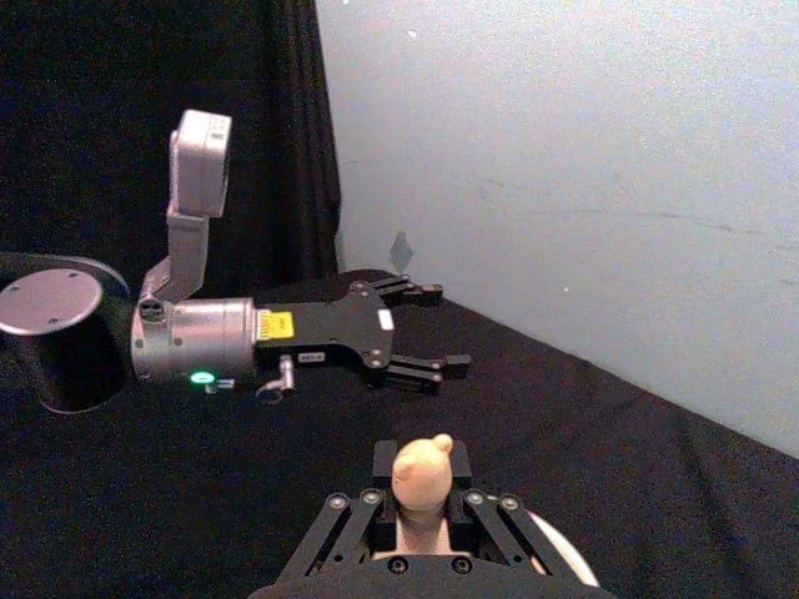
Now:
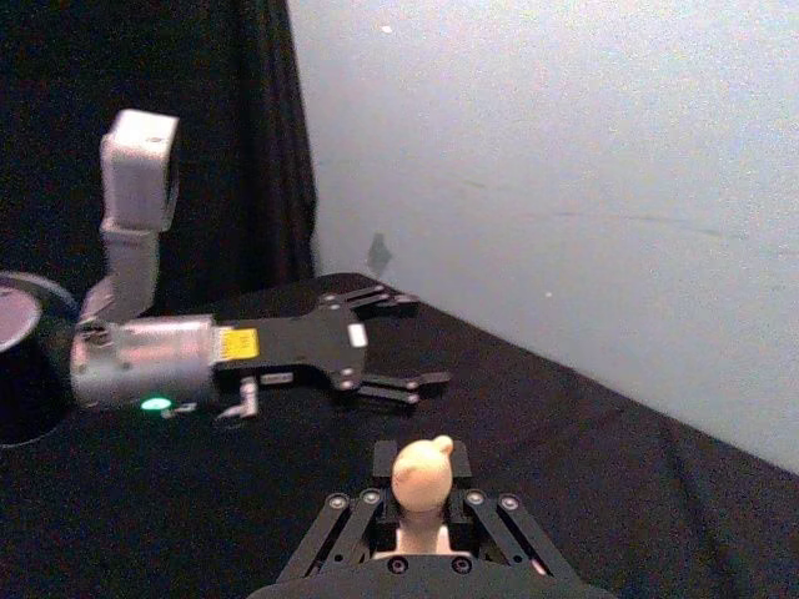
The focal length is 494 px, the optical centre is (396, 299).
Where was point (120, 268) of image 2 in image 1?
[177, 252]
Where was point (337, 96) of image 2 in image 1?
[363, 98]
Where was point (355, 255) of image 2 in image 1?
[378, 252]
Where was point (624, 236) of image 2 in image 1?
[638, 232]
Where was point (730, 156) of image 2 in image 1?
[740, 155]
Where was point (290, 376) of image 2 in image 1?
[323, 355]
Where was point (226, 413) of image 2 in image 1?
[266, 387]
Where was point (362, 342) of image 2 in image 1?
[390, 326]
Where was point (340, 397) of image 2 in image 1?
[369, 375]
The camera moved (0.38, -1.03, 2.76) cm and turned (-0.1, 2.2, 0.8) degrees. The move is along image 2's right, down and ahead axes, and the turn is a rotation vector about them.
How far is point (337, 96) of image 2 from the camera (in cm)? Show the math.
Match in image 1: (363, 98)
Lens distortion: small
With the camera's turn undone = (363, 98) rotated by (0.1, -2.2, -0.8) degrees = (341, 97)
Disparity in x = 341 - 337 = 4 px, too small to triangulate
Estimated depth ≈ 78.4 cm
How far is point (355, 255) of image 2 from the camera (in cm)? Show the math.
Match in image 1: (378, 252)
Lens distortion: small
With the camera's turn undone = (378, 252) rotated by (0.1, -2.2, -0.8) degrees = (358, 251)
Disparity in y = 251 - 255 = -4 px, too small to triangulate
Estimated depth ≈ 87.0 cm
